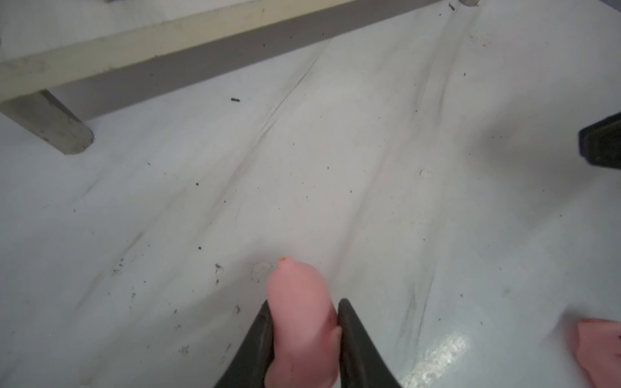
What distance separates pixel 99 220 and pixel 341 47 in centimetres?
24.7

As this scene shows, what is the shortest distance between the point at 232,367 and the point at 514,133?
0.855ft

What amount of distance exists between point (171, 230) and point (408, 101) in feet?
0.71

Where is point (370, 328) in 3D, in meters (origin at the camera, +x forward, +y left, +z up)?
(0.122, -0.036, -0.073)

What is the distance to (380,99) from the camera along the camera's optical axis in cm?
20.1

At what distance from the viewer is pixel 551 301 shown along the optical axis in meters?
0.13

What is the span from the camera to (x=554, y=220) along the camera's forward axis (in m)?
0.16

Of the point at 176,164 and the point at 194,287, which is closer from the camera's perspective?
the point at 194,287

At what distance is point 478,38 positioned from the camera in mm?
256

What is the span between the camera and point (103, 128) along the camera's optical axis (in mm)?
168

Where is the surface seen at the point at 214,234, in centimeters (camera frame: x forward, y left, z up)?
(13.9, 5.9, -2.7)

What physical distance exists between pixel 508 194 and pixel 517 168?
0.03 metres

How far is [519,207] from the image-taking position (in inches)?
6.33

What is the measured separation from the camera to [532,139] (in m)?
0.19

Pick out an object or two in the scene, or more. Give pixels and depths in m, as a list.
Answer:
- pig (299, 295): 0.084 m

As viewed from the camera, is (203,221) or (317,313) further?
(203,221)

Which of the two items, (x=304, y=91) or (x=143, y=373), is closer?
(x=143, y=373)

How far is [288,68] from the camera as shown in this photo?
210mm
